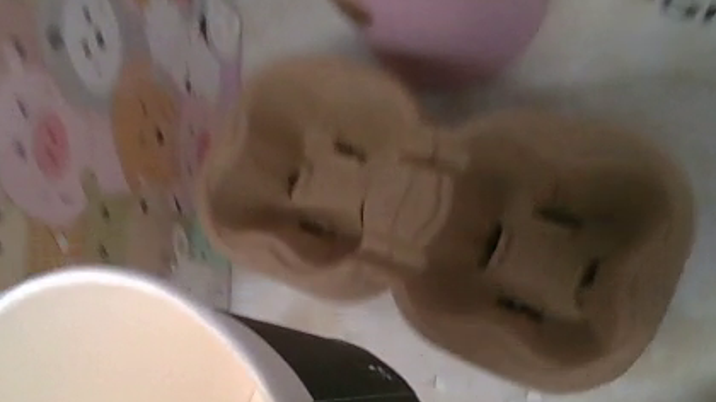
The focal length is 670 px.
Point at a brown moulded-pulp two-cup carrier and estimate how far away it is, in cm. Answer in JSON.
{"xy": [527, 234], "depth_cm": 30.2}
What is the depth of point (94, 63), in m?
0.303
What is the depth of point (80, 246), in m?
0.289
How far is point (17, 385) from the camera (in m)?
0.135
